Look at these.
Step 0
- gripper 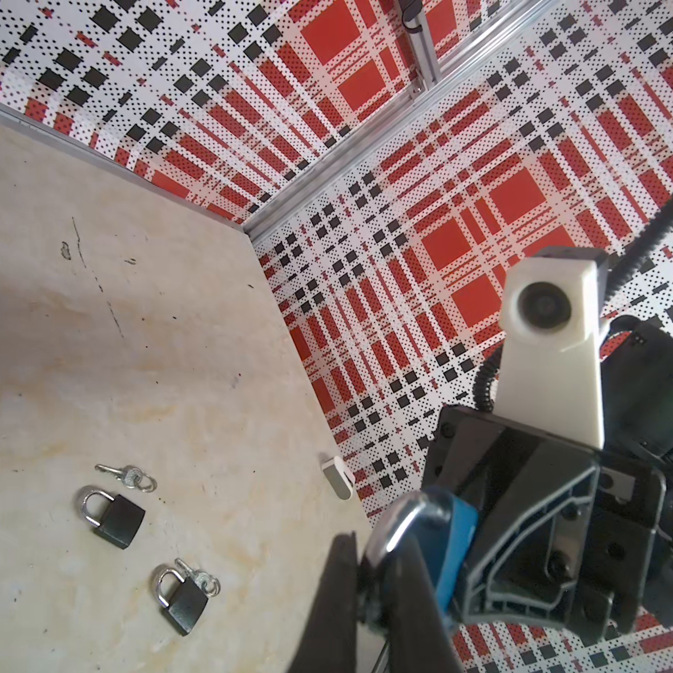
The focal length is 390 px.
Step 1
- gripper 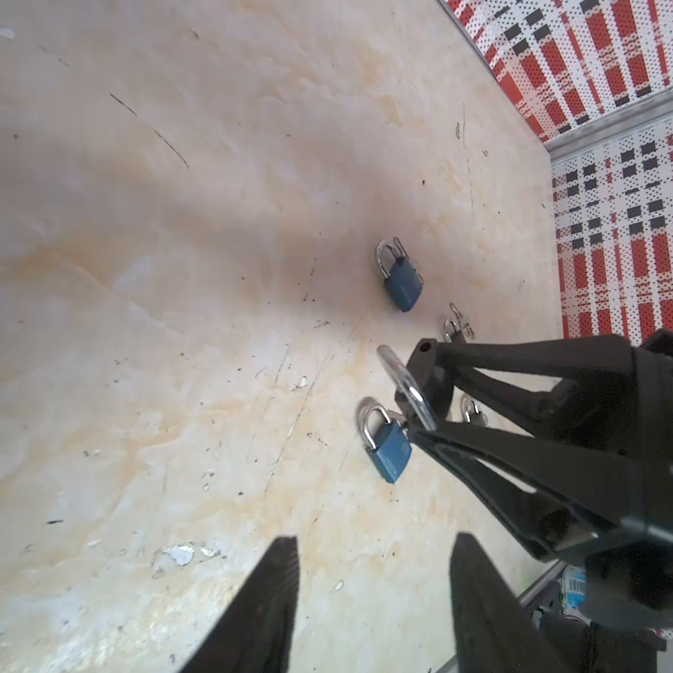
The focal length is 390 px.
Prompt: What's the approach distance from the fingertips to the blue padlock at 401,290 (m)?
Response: around 0.274 meters

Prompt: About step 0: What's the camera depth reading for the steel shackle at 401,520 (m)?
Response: around 0.087 meters

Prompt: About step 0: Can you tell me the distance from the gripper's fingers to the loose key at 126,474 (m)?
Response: around 0.348 meters

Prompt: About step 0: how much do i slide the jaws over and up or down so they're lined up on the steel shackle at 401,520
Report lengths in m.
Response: right by 0.007 meters; up by 0.014 meters

